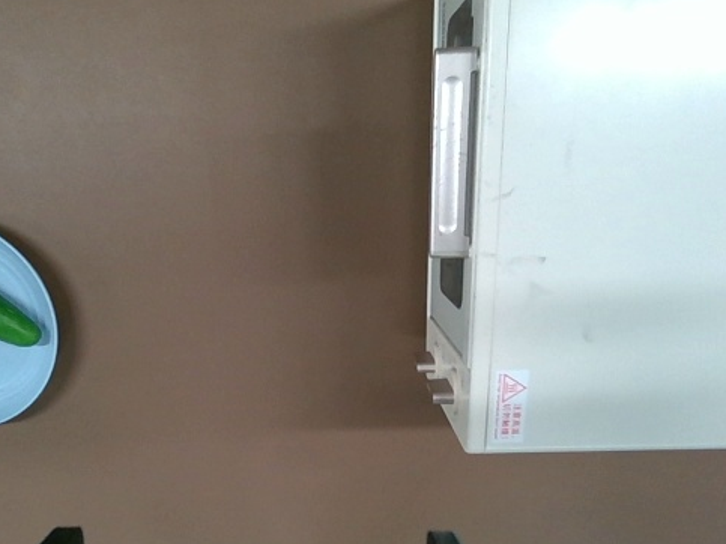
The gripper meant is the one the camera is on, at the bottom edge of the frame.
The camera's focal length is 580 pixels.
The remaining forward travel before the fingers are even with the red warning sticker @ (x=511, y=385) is 250 mm.
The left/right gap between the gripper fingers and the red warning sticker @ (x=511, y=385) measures 154 mm right.
